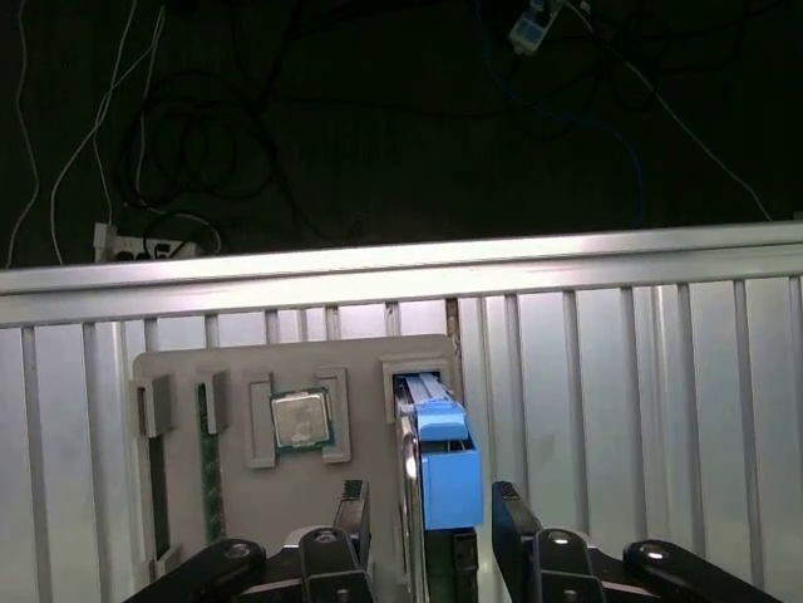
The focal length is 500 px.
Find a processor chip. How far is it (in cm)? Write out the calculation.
Pixel: (299, 411)
Endpoints: (298, 392), (303, 447)
Span in pixels = √((303 - 298)² + (447 - 392)²) = 55 px
True span ≈ 3.5 cm
Depth = focal length · true span / span in pixels = 500 · 3.5 / 55 = 31.8 cm
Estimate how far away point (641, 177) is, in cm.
118.0
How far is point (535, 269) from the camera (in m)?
0.335
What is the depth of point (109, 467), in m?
0.325
